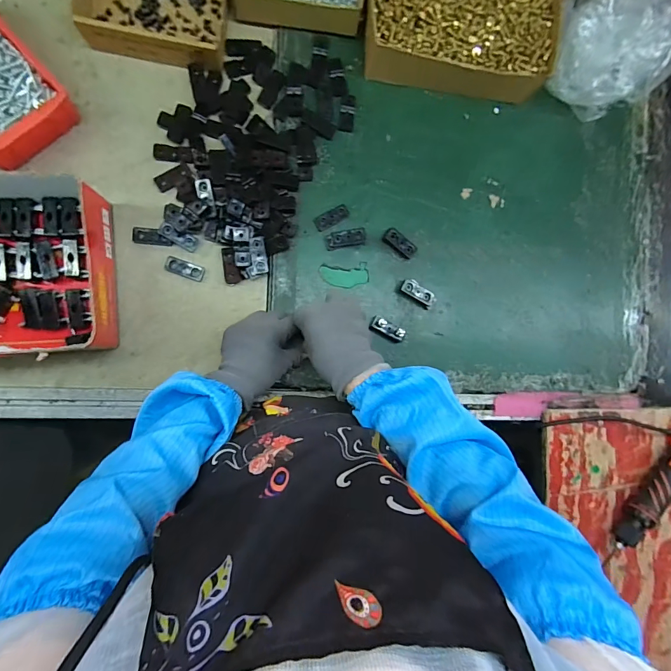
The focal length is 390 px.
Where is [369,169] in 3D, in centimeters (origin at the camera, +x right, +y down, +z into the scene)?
(5.0, -24.2, 56.7)

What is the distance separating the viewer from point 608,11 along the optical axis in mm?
525

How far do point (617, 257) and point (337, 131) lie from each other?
19.24 inches

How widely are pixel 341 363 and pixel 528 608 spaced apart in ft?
0.81

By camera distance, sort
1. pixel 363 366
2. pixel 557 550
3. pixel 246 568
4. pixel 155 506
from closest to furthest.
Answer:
pixel 246 568 < pixel 557 550 < pixel 155 506 < pixel 363 366

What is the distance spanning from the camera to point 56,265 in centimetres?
48.9

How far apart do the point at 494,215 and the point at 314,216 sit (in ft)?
0.92

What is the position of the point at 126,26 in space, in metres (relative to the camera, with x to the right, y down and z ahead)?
(-0.284, -0.421, 0.528)

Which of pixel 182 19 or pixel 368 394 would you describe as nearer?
pixel 368 394

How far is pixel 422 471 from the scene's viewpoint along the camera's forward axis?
0.35 metres

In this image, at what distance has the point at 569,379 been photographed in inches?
24.10

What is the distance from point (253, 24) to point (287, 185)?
9.43 inches

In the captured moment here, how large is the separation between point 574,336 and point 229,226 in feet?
1.81

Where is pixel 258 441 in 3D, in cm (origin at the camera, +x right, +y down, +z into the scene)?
(-7.3, 10.1, 36.9)

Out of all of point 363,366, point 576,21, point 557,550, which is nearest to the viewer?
point 557,550

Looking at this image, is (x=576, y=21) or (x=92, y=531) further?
(x=576, y=21)

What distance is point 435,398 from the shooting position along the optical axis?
36.0 cm

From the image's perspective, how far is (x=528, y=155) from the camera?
599mm

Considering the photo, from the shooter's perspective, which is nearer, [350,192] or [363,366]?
[363,366]

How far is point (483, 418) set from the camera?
0.61 meters

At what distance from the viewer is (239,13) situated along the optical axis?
0.54 m

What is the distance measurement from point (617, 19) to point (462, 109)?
0.717ft

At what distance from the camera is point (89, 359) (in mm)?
517
